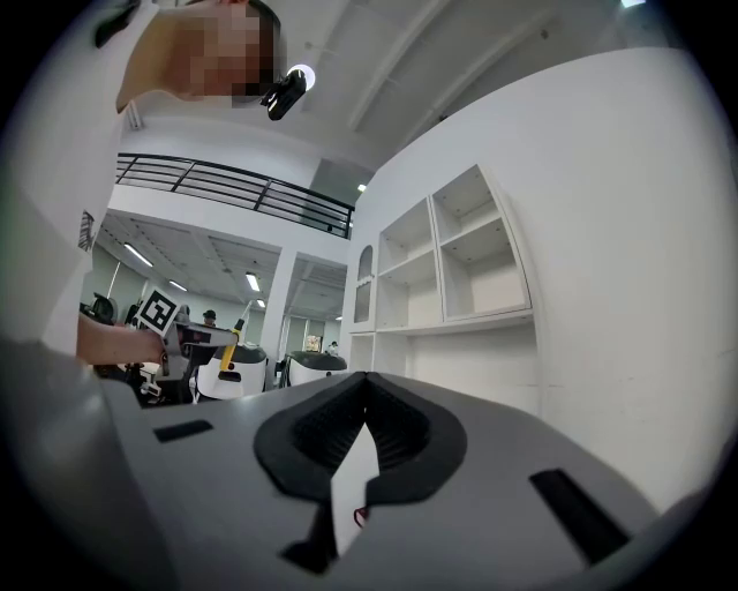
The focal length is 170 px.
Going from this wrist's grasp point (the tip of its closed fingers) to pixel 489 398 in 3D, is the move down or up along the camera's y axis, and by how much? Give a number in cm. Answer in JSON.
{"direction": "down", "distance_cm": 39.1}

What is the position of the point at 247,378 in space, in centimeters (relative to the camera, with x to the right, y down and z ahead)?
(-88.8, 64.4, 104.0)

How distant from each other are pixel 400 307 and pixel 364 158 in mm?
3951

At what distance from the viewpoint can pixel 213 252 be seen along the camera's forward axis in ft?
8.303

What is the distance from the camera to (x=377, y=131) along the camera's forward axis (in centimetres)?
339.9

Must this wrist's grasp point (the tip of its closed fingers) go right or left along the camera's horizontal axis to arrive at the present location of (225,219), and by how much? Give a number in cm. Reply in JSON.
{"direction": "left", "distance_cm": 193.1}

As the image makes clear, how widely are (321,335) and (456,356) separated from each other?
622.9 cm

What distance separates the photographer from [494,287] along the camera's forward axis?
0.645 metres

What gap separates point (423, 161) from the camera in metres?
1.305

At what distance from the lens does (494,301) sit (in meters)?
0.634

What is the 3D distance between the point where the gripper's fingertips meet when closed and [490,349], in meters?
0.760

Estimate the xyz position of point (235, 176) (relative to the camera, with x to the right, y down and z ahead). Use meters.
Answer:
(-2.247, -1.931, 2.190)

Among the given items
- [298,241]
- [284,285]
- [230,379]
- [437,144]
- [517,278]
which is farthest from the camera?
[298,241]

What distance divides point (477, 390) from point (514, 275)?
0.508 metres

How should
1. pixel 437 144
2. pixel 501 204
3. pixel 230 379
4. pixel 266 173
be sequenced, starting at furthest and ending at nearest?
pixel 266 173
pixel 437 144
pixel 230 379
pixel 501 204

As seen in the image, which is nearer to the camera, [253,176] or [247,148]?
[253,176]

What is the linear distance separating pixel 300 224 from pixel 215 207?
1281 millimetres

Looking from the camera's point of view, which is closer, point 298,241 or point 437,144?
point 437,144

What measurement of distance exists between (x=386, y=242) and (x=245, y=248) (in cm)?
273.0

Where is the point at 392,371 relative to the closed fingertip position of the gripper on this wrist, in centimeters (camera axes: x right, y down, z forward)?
(13.5, 38.0, 76.9)

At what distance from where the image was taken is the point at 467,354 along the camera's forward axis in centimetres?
71.2

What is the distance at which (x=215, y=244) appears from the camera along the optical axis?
2.422 meters

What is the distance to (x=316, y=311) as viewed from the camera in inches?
231.13

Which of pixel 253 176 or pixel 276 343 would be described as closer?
pixel 276 343

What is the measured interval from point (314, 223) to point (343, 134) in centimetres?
260.5

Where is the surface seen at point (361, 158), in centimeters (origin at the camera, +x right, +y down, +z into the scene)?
(-16.3, -296.4, 337.0)

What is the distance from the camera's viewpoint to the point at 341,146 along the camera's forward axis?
319.3 cm
